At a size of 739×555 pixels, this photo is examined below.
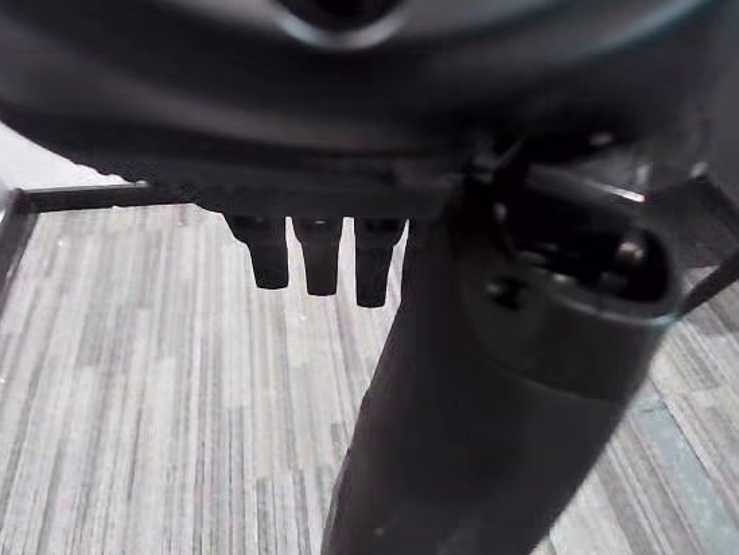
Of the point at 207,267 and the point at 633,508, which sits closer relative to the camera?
the point at 633,508

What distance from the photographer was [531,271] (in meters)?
0.053

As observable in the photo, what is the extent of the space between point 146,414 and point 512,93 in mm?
703

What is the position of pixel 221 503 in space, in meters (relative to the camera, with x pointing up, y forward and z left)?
(-0.311, 0.539, 0.204)

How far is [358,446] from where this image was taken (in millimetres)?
100

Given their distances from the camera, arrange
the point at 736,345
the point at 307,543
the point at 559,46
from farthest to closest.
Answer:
the point at 736,345
the point at 307,543
the point at 559,46

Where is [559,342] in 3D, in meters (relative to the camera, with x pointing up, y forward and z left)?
(-0.009, 0.053, -0.026)

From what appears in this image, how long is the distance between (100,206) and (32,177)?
117 millimetres

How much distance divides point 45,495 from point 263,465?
0.946 feet

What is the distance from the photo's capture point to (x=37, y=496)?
0.528 m

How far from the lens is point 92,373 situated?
0.642 meters

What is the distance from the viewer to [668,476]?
0.606 meters

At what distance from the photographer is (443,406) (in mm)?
65

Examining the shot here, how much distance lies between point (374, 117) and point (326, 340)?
26.68 inches

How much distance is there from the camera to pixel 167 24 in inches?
1.83

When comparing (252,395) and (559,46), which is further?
(252,395)

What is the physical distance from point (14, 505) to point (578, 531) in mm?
773

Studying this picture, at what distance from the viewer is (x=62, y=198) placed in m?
0.841

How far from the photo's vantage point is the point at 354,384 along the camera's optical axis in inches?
26.08

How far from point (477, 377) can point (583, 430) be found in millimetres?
19

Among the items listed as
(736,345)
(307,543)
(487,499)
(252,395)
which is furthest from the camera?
(736,345)

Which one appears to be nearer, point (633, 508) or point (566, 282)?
point (566, 282)

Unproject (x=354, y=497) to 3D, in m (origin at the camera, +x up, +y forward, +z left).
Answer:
(-0.056, 0.098, 0.004)
